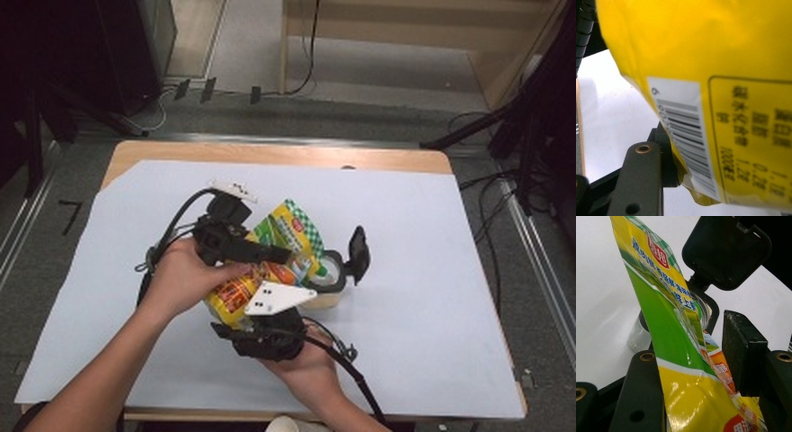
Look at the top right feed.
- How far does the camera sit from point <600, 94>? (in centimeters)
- 27.8 centimeters.
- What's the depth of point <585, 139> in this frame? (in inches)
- 9.0 inches.
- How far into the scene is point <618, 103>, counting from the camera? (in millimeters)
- 258 millimeters.
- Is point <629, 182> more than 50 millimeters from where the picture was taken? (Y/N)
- Y.
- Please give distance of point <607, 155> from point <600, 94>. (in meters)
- 0.105 meters.
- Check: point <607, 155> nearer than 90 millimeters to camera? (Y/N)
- N.
